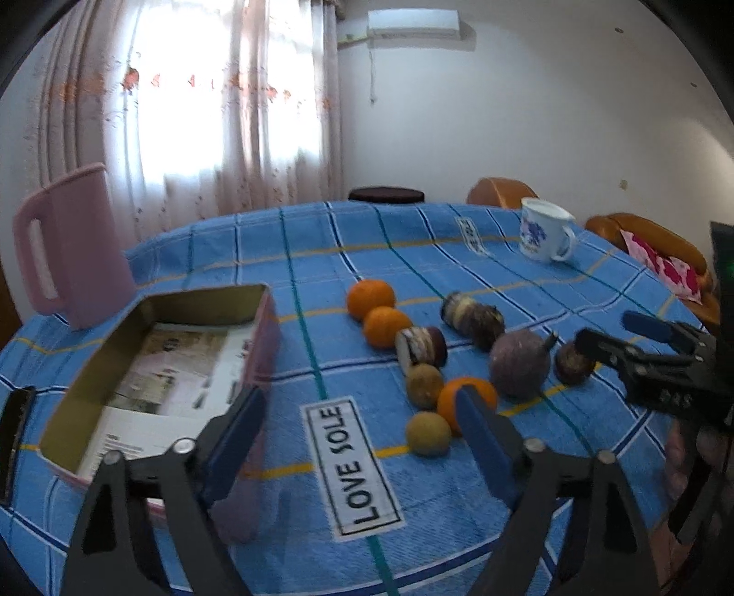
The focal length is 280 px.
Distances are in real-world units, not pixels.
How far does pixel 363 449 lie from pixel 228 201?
4.683 ft

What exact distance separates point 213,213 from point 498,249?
47.93 inches

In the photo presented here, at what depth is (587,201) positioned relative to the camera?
1.866 meters

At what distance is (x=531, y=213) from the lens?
385mm

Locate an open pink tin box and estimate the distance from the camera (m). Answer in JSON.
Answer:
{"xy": [256, 348], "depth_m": 0.171}

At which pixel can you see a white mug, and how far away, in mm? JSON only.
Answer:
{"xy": [543, 232], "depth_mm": 385}

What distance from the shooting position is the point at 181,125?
810 mm

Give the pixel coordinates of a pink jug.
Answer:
[68, 247]

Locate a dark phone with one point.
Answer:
(13, 440)

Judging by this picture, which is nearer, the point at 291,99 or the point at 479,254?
the point at 479,254

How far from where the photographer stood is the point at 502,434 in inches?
2.93

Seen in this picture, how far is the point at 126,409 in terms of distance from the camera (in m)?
0.157

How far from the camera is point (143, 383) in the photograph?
0.184m

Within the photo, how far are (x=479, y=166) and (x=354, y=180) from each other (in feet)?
3.810

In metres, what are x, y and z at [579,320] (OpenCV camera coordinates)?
(0.260, 0.009, 0.255)

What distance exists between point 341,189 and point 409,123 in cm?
89.1

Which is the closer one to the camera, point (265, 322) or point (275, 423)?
point (275, 423)

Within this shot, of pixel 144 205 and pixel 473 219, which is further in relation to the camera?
pixel 144 205

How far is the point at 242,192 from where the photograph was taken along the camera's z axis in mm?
1243

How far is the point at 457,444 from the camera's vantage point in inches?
5.91

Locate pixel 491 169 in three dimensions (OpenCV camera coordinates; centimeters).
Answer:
(117.5, -127.5, 204.5)

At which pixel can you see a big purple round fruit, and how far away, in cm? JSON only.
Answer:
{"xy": [518, 365], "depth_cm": 16.4}
